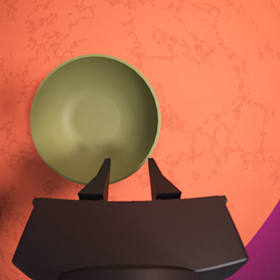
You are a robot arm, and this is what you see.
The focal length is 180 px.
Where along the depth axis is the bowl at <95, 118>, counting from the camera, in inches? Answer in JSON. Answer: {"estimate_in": 8.4}
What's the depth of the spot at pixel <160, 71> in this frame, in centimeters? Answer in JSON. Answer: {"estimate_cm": 21.5}
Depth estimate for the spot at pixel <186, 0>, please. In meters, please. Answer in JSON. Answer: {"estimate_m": 0.201}
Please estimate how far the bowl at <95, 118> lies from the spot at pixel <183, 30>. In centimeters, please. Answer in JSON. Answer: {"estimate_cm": 16.2}
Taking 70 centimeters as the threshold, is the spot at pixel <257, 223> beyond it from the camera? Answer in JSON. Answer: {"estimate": false}
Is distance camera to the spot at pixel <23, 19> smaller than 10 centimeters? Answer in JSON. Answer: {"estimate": false}
